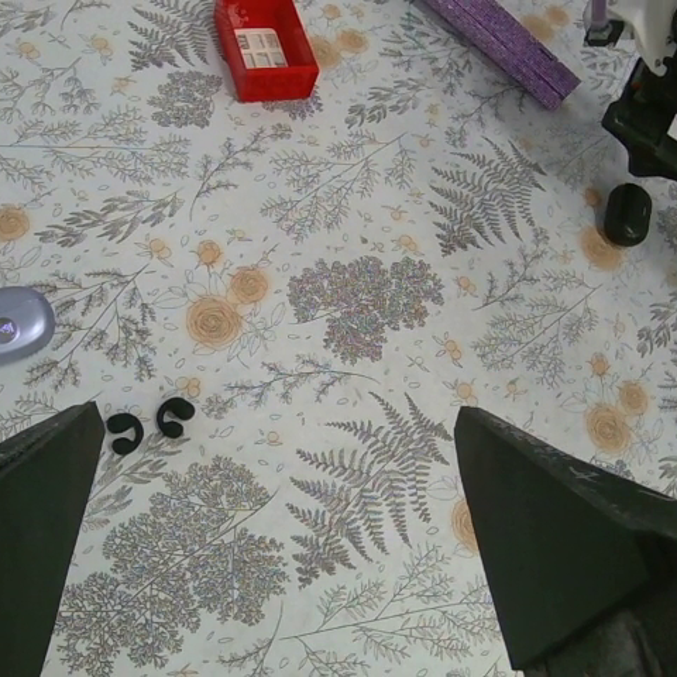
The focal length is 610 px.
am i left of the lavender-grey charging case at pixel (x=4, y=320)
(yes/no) no
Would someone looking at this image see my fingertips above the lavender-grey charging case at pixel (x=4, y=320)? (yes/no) No.
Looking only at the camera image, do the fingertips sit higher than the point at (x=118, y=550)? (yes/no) Yes.
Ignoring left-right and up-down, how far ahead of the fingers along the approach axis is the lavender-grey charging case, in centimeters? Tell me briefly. 17.2 centimetres along the approach axis.
